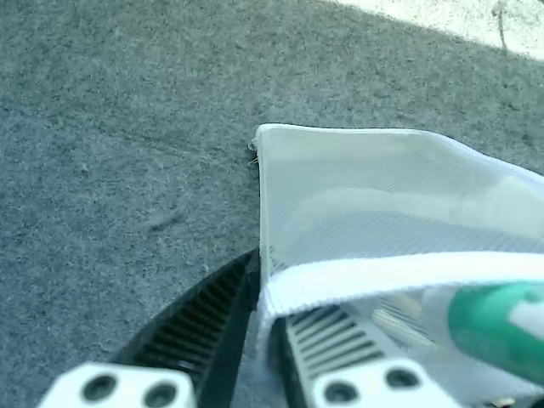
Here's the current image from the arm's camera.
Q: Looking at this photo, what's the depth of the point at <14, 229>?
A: 11.2 in
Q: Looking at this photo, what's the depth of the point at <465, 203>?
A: 10.4 in
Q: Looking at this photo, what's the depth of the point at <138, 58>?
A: 12.0 in
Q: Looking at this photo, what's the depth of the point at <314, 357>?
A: 3.3 in
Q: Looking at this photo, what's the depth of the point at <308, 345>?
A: 3.5 in
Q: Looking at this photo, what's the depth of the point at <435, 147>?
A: 11.2 in
